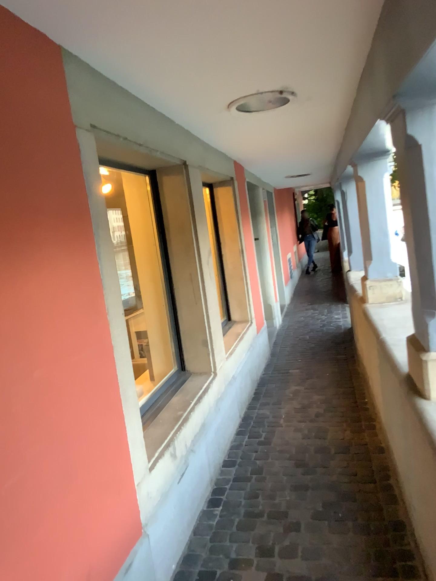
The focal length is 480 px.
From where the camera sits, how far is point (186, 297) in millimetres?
3152

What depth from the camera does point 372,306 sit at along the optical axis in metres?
3.46

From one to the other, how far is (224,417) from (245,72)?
7.07 ft

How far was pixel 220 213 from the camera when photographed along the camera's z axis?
14.8 feet

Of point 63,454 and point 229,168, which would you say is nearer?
point 63,454

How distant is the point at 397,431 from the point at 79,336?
1.43m

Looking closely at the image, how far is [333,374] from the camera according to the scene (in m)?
4.34

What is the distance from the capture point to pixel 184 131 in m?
3.11

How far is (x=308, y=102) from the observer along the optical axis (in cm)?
279

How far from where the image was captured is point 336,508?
237 centimetres

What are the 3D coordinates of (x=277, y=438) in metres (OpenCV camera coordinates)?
(0.40, 1.03, 3.21)

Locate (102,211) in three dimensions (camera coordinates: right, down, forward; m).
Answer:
(-0.43, -0.28, 1.82)

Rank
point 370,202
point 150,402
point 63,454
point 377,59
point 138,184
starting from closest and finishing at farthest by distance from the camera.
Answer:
point 63,454 → point 377,59 → point 150,402 → point 138,184 → point 370,202

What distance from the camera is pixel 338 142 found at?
409 cm

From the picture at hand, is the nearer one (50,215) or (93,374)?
(50,215)

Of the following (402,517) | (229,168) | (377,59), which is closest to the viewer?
(377,59)

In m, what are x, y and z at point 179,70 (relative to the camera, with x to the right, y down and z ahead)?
(-0.16, -0.89, 2.00)

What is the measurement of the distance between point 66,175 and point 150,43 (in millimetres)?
578

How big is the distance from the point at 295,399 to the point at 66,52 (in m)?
3.02

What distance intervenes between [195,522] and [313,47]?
88.1 inches

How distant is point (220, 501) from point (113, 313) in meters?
1.30

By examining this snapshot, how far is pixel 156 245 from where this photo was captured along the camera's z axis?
125 inches

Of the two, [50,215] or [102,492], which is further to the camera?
[102,492]
